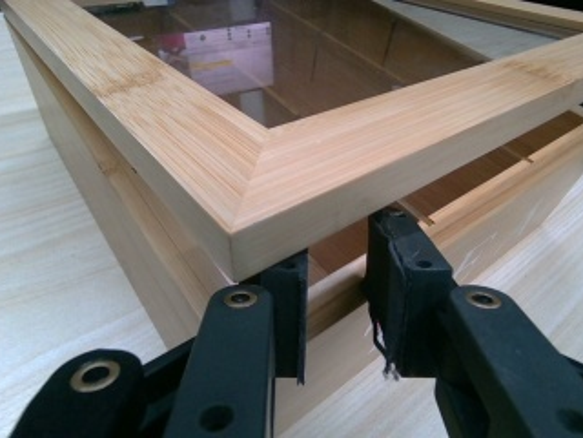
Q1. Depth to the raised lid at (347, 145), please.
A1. 88 millimetres

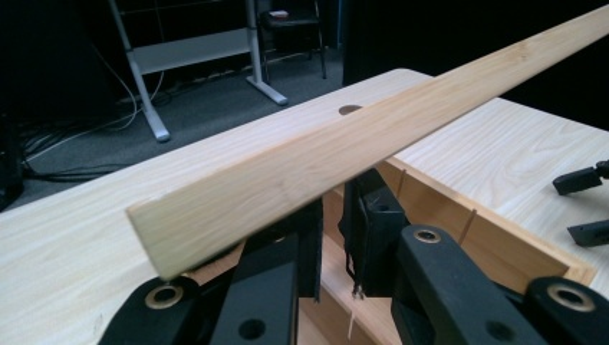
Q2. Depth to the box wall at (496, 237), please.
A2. 241 millimetres

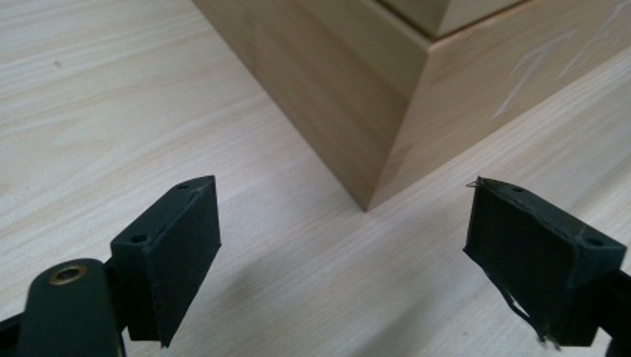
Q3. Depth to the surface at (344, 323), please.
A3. 106 millimetres

